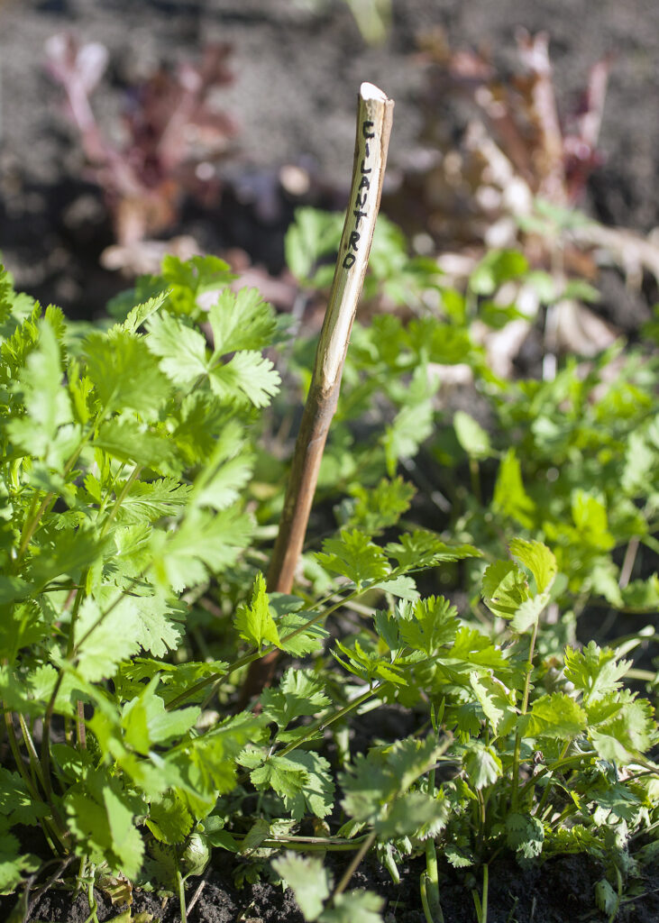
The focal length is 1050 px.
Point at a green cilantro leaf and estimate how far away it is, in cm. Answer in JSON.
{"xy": [257, 617], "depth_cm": 32.8}
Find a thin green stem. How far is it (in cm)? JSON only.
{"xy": [258, 654], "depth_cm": 32.9}
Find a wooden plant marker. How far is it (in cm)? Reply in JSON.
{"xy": [330, 346], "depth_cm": 34.1}
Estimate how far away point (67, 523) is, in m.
0.338
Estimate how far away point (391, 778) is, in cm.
30.2
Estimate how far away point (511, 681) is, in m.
0.348
